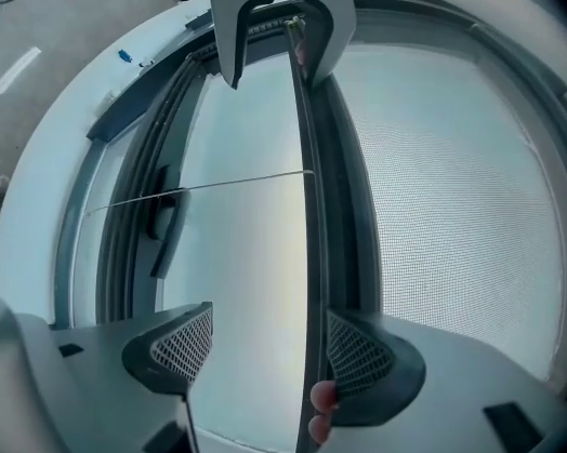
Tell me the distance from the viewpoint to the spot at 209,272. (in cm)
19.4
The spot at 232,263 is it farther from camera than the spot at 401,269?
Yes
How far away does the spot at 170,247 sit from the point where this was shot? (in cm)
17.0
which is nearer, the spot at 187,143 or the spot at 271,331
spot at 271,331
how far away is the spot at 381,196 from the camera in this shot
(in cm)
17.3
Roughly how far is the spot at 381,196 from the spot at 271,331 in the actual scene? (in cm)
19.5
